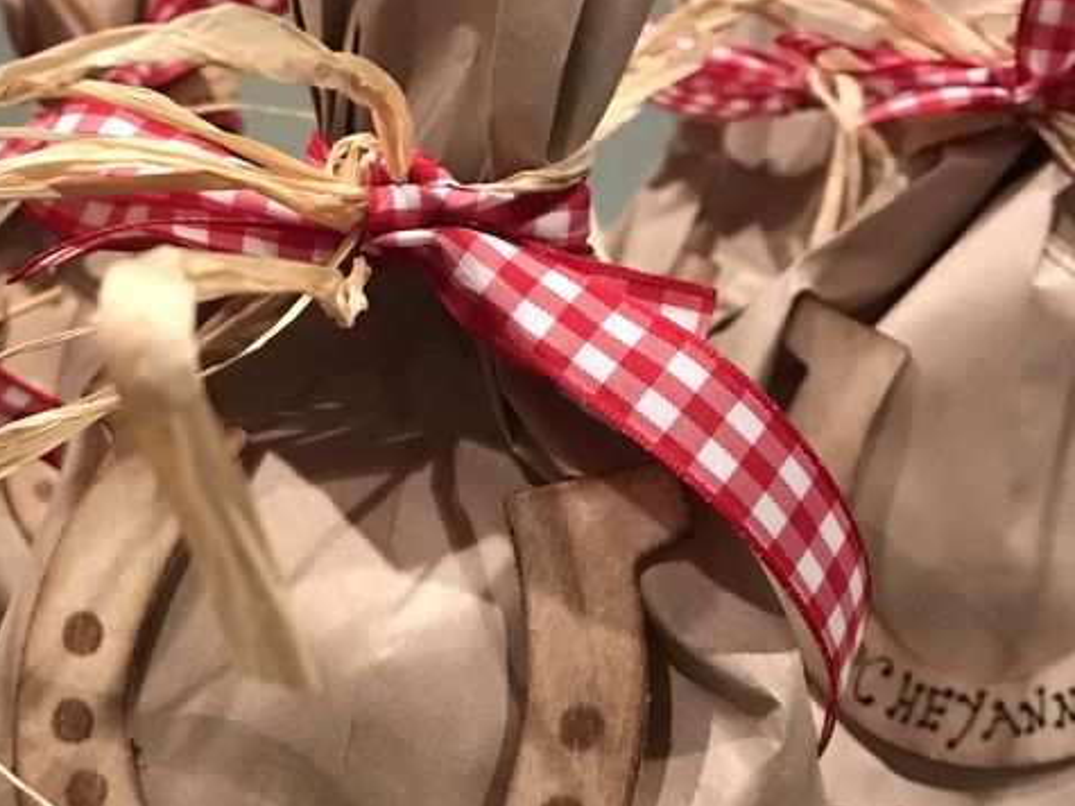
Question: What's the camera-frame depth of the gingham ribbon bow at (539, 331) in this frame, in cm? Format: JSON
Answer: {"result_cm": 39.4}

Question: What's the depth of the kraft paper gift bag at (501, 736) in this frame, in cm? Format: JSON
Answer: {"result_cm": 39.9}

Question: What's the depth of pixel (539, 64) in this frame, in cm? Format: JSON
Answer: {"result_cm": 39.6}

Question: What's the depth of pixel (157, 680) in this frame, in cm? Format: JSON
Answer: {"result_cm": 40.9}

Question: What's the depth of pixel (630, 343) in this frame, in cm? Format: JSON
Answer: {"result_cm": 39.5}

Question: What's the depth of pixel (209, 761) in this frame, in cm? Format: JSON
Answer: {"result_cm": 40.5}

